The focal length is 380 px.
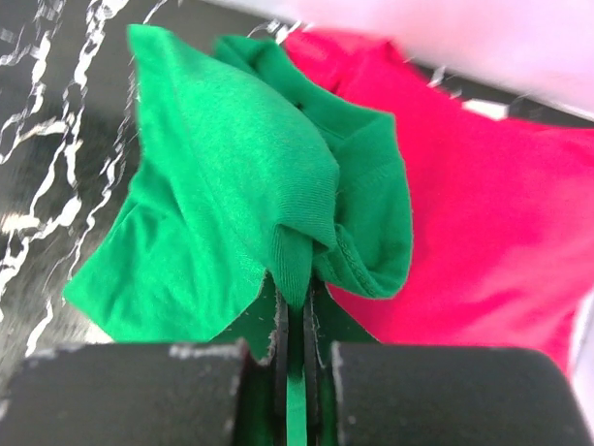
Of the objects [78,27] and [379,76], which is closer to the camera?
[379,76]

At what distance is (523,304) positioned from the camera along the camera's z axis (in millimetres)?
236

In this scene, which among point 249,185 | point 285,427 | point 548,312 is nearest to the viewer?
point 285,427

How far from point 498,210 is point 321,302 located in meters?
0.18

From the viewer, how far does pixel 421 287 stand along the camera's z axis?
231 mm

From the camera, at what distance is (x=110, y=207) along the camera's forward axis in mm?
284

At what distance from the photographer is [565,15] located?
0.19m

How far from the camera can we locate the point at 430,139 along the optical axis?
244 mm

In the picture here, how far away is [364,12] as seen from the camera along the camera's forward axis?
0.24 meters

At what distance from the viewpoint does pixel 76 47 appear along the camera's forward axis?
289 millimetres

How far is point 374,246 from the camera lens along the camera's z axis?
6.61 inches

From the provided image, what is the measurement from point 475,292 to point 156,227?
20.6cm

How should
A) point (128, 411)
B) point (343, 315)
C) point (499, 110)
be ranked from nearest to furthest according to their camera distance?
1. point (128, 411)
2. point (343, 315)
3. point (499, 110)

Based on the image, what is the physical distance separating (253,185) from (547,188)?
20.4 cm

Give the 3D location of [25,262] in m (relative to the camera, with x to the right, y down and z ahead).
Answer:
(-0.206, 0.030, 0.286)

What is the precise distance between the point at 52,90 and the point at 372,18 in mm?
241

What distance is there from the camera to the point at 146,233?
24.4 cm

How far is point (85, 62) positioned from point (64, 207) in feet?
0.37

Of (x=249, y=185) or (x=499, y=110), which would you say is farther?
(x=499, y=110)

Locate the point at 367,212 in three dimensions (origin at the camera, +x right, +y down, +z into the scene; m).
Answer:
(0.032, -0.005, 0.171)

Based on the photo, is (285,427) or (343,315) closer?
(285,427)

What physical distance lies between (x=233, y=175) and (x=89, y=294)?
0.17 meters

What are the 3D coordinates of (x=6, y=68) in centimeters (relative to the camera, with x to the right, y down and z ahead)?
(-22.3, -11.8, 29.1)
